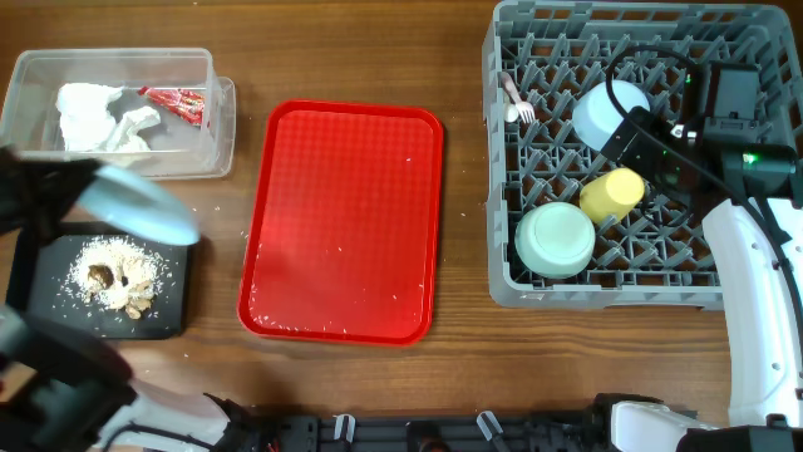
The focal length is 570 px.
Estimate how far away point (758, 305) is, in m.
0.429
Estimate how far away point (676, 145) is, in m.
0.606
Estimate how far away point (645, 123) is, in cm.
66.7
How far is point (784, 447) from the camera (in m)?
0.383
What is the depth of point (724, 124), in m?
0.523
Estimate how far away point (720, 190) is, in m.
0.469
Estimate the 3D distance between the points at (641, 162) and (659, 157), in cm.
3.5
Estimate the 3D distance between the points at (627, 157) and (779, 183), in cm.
20.3
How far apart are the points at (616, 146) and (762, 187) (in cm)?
23.1
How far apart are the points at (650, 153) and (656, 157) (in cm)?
2.5
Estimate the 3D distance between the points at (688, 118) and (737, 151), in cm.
8.7
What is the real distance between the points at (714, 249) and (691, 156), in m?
0.082
